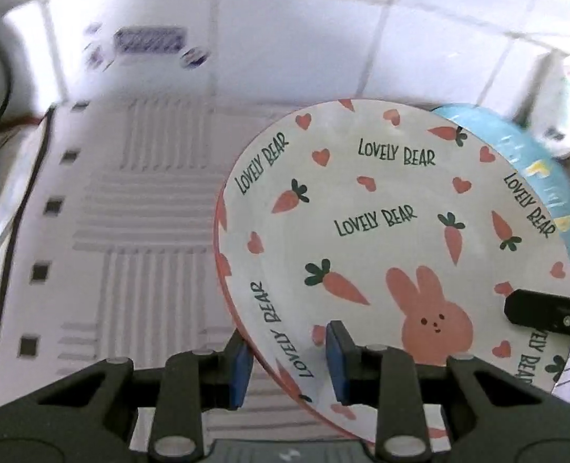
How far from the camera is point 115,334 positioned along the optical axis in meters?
0.24

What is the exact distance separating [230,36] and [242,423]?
12.07 inches

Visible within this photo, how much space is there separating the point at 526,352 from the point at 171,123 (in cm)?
32.6

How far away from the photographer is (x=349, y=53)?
345 millimetres

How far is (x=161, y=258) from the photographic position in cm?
27.0

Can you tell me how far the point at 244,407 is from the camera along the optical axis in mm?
226

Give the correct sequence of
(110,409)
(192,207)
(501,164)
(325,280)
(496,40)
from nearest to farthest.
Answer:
(110,409) < (325,280) < (501,164) < (192,207) < (496,40)

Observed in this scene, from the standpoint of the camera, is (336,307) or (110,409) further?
(336,307)

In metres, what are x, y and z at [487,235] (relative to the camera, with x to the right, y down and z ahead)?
(0.112, 0.002, 0.198)

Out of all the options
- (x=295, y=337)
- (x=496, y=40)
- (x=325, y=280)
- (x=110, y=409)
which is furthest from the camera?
(x=496, y=40)

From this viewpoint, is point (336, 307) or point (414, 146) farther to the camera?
point (414, 146)

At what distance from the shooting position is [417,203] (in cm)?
20.3

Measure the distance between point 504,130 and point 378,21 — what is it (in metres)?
0.18

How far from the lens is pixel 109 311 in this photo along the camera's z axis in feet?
0.80

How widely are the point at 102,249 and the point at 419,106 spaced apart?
1.146ft

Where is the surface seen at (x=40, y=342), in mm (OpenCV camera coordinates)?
(-166, 74, 222)

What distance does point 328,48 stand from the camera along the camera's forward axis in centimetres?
33.9

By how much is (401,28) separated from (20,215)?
373 millimetres

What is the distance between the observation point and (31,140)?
31.0 centimetres

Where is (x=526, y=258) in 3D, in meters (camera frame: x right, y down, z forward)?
(0.133, 0.014, 0.188)

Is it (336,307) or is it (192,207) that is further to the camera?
(192,207)

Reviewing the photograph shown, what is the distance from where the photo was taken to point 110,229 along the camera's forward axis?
0.906 ft

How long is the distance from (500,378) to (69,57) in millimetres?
388
